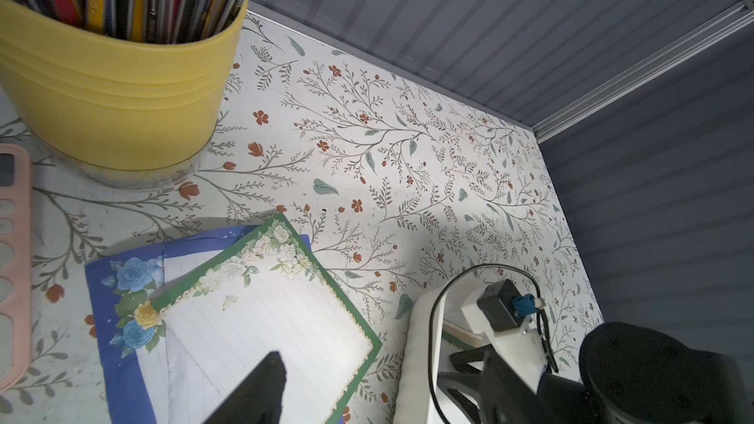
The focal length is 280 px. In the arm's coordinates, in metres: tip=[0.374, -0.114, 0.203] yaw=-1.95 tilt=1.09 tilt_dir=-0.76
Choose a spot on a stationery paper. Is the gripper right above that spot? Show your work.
Stationery paper: pixel (259, 302)
Going straight down, the gripper lands at: (249, 368)
Error right in the picture ≈ -0.004 m
Error up in the picture ≈ 0.046 m
Picture right, in the arm's axes = (cos(yaw), sin(yaw)) = (cos(-1.95), sin(-1.95)) = (-0.370, -0.929)
Picture up, in the arm's axes = (-sin(yaw), cos(yaw)) = (0.929, -0.370)
Move = error right × picture right + error up × picture up = -0.004 × (-0.370, -0.929) + 0.046 × (0.929, -0.370) = (0.044, -0.013) m
Target = tip + move = (0.374, -0.114) + (0.044, -0.013) = (0.418, -0.127) m
Distance to move = √(0.044² + (-0.013)²) = 0.046 m
Lined up (within 0.02 m)? 0.046 ≥ 0.02, so no
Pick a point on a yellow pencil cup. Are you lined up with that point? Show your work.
Yellow pencil cup: pixel (121, 103)
Going straight down, the gripper lands at: (249, 368)
Error right in the picture ≈ -0.108 m
Error up in the picture ≈ 0.104 m
Picture right, in the arm's axes = (cos(yaw), sin(yaw)) = (cos(-1.95), sin(-1.95)) = (-0.370, -0.929)
Picture up, in the arm's axes = (-sin(yaw), cos(yaw)) = (0.929, -0.370)
Move = error right × picture right + error up × picture up = -0.108 × (-0.370, -0.929) + 0.104 × (0.929, -0.370) = (0.137, 0.062) m
Target = tip + move = (0.374, -0.114) + (0.137, 0.062) = (0.511, -0.052) m
Distance to move = √(0.137² + 0.062²) = 0.150 m
Lined up (within 0.02 m)? 0.150 ≥ 0.02, so no
